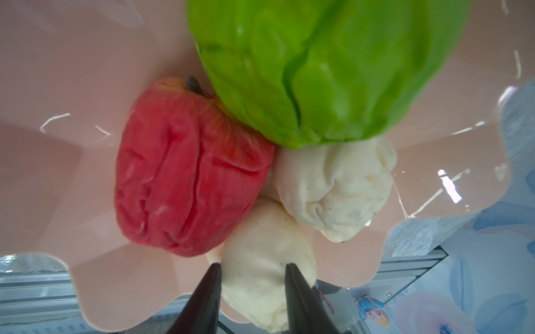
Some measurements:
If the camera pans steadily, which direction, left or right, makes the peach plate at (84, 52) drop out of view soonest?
right
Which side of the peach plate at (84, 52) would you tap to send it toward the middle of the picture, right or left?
left
